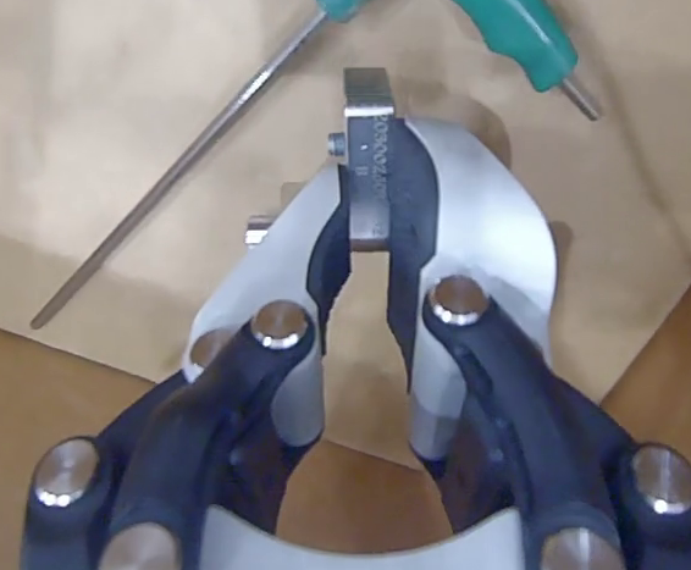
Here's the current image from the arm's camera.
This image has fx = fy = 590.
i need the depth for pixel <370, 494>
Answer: Approx. 20.7 centimeters.
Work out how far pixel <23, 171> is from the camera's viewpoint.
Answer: Approx. 17.1 centimeters.
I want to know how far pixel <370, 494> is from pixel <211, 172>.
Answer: Approx. 11.9 centimeters.
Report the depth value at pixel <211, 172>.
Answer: Approx. 16.3 centimeters.
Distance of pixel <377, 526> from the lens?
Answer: Approx. 19.9 centimeters.
